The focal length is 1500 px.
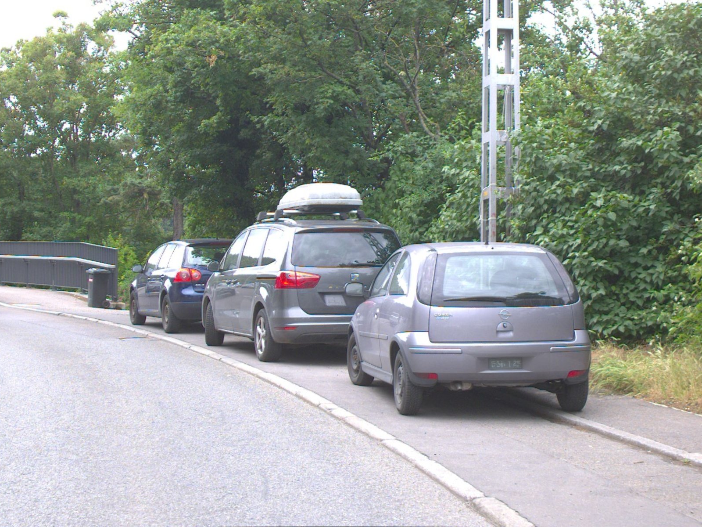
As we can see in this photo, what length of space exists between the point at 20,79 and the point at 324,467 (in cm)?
4156

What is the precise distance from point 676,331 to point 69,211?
125ft

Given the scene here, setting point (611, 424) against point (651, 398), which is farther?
point (651, 398)

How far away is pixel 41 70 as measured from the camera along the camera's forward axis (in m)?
50.0

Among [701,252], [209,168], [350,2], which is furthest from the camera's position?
[209,168]

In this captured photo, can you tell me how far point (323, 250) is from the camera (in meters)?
17.4

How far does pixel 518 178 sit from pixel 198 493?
899 centimetres

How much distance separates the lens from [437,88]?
23753 millimetres

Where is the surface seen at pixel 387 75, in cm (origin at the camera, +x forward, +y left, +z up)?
(2350, -57, 291)

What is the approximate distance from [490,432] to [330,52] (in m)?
10.1

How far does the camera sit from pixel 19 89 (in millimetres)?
49188

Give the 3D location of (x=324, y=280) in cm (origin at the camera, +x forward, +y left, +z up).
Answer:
(1743, 31, -20)

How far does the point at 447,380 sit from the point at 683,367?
2.43 m

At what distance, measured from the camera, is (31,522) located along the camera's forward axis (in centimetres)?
823

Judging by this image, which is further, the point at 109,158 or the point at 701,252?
the point at 109,158

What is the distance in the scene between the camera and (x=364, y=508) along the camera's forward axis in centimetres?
848

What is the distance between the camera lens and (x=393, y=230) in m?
17.9

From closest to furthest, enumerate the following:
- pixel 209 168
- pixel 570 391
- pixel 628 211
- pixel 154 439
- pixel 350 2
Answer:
pixel 154 439
pixel 570 391
pixel 628 211
pixel 350 2
pixel 209 168

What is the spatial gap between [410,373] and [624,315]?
11.6 ft

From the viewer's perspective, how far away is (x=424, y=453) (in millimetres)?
10454

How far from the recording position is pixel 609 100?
16248mm

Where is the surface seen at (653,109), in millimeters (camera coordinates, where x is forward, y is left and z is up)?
(15768, -3164, 1602)

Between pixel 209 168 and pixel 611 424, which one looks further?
pixel 209 168
